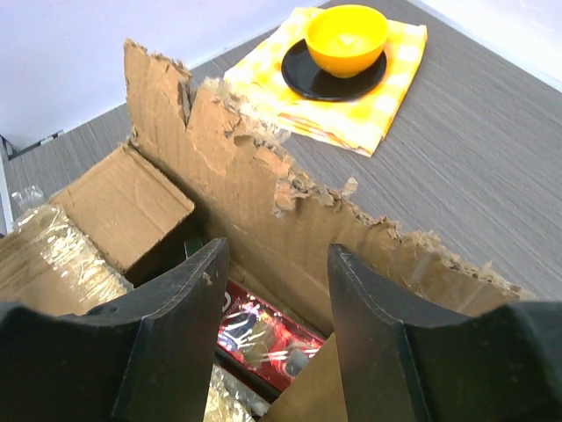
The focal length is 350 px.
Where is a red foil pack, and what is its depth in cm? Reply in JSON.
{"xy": [272, 346], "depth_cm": 28.4}
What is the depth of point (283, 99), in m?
0.481
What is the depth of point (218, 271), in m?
0.130
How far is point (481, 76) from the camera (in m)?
0.479
